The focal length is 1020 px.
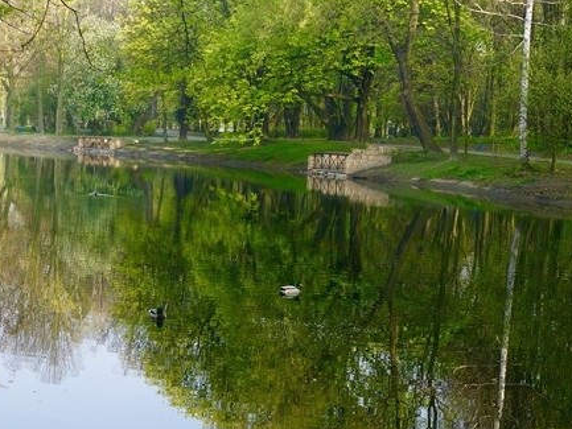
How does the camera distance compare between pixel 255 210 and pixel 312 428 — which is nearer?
pixel 312 428

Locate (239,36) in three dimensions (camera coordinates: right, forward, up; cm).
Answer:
(-298, 6661, 1151)

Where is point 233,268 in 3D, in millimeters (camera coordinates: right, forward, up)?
(-1376, 26524, -1415)

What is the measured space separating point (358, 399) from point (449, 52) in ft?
159

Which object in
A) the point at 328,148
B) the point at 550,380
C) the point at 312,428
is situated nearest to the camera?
the point at 312,428

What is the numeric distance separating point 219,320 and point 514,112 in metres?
48.2

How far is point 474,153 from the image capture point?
2411 inches

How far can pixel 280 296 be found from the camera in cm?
2253

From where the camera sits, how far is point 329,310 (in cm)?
2101

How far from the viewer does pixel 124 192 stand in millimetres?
48732

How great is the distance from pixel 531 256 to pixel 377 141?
4459 cm

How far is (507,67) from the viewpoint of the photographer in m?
54.6

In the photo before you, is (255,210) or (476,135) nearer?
(255,210)

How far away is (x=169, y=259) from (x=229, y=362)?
11938 millimetres

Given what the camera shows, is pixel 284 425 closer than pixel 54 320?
Yes

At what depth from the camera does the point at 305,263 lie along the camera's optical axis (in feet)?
90.6

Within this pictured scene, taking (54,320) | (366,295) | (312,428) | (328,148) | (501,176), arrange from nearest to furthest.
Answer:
(312,428) < (54,320) < (366,295) < (501,176) < (328,148)

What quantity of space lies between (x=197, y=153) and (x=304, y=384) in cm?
6550

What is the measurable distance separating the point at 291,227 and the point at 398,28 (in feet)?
83.4

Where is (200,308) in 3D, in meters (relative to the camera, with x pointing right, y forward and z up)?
(-1.77, 20.93, -1.93)

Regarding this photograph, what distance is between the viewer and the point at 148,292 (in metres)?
22.6

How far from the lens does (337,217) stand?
39688mm

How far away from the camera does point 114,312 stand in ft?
66.8
